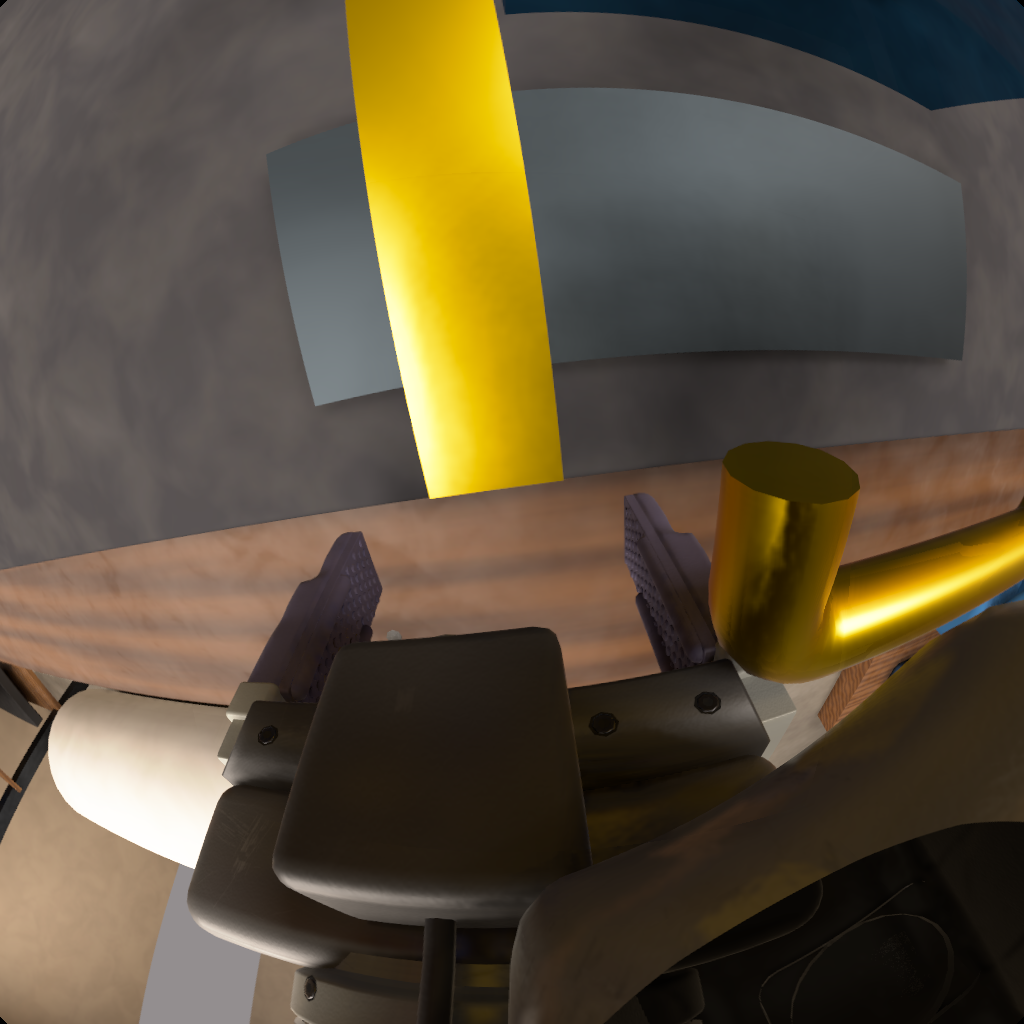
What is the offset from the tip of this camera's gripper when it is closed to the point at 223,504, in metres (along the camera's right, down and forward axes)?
(-0.131, -0.016, 0.017)

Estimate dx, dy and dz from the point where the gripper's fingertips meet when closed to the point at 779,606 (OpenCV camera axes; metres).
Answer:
(0.038, -0.001, -0.113)

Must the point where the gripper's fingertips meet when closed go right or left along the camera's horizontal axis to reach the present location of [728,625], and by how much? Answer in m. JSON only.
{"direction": "right", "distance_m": 0.035}

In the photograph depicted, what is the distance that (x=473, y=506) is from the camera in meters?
0.200

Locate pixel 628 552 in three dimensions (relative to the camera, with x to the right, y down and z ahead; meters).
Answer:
(0.041, 0.014, 0.149)

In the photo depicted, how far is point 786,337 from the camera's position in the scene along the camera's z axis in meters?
0.136

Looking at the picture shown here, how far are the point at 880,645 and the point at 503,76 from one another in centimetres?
8.7

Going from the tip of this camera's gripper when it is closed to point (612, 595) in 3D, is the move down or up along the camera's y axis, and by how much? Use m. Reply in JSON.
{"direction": "down", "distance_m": 0.033}

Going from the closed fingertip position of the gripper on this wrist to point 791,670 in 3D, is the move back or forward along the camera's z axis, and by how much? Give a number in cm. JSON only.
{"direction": "back", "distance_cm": 10.8}

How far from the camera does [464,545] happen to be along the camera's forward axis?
21.0 cm

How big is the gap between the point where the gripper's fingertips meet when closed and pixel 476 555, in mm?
57

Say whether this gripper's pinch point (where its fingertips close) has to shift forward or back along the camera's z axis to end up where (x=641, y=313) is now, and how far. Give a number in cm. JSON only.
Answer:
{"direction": "back", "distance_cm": 2.4}

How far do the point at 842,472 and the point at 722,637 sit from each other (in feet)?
0.092

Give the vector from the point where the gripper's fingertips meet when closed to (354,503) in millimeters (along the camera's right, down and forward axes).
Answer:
(-61, -16, 19)

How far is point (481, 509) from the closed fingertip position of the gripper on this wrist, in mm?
46

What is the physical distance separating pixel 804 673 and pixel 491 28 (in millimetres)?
83

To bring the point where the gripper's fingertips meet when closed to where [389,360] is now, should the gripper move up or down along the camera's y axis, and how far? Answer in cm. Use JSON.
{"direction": "up", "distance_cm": 6.5}

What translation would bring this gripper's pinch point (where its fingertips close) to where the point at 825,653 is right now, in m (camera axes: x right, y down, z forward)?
(0.052, 0.008, -0.108)

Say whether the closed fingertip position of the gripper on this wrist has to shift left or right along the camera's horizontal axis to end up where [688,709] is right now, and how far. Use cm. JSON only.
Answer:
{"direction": "right", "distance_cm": 3.5}

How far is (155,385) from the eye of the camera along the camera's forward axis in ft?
0.473
